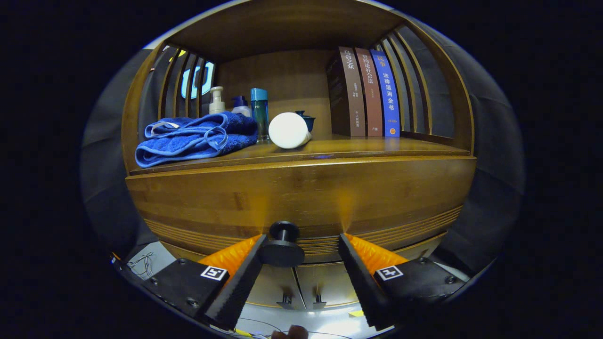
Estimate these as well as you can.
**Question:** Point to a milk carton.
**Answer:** This photo doesn't show any milk carton.

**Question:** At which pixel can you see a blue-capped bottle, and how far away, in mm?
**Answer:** (259, 113), 301 mm

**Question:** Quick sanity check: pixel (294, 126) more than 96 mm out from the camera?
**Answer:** Yes

